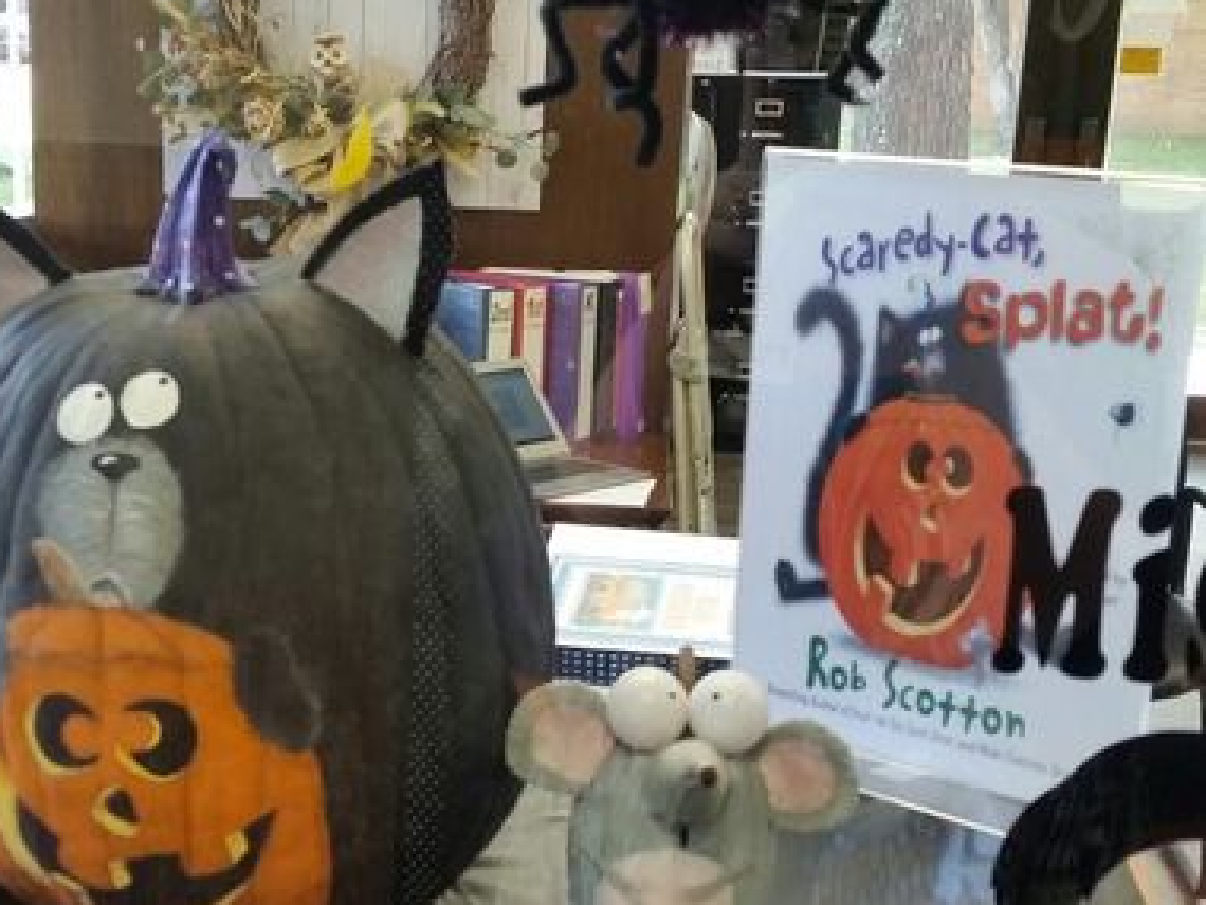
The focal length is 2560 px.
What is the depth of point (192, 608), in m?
2.942
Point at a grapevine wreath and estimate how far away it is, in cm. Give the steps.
Location: (328, 87)
Edges: (141, 84), (490, 46)
Apparent span = √((490 − 141)² + (84 − 46)²) = 351 px
Actual span ≈ 44.8 cm
Depth = focal length × actual span ÷ apparent span = 2560 × 44.8 ÷ 351 = 326.7 cm
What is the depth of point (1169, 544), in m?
2.804
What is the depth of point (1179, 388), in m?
2.798
